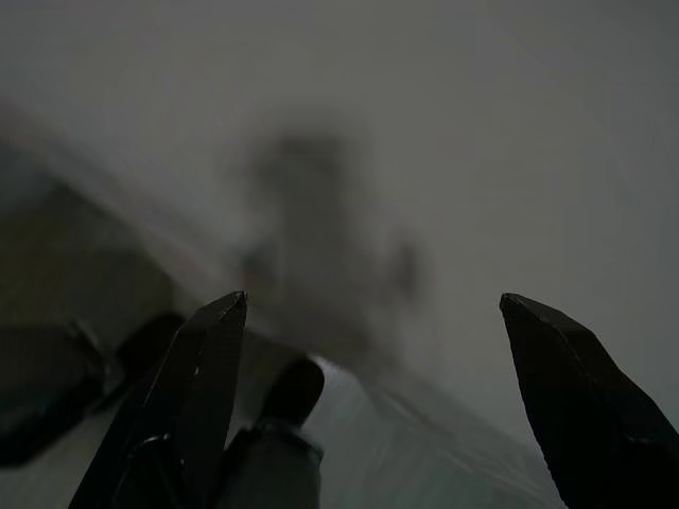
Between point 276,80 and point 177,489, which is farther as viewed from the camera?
point 276,80

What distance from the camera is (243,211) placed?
0.693 feet

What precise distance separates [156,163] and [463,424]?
203 mm

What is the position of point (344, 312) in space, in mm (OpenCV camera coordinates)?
(3, 30, 213)

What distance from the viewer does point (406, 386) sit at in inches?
8.68

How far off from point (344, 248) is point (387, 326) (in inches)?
1.71

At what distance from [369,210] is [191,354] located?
0.148 meters

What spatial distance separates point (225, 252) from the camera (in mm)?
214

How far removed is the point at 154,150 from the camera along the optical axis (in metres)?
0.211

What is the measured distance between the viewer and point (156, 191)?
0.214 meters

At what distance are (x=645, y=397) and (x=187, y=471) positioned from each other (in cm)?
7.4

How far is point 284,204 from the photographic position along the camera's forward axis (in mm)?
212

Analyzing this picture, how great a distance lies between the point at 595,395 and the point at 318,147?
170mm

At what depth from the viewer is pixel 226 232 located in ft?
0.698

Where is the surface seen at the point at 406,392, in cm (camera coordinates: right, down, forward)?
(3.5, 7.4, 22.3)

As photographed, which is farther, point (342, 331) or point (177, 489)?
point (342, 331)

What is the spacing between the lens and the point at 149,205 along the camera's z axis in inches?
8.59

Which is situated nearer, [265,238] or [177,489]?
[177,489]

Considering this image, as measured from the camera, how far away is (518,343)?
0.326 ft

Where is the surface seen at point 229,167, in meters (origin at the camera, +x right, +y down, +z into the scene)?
(-0.053, -0.041, 0.211)
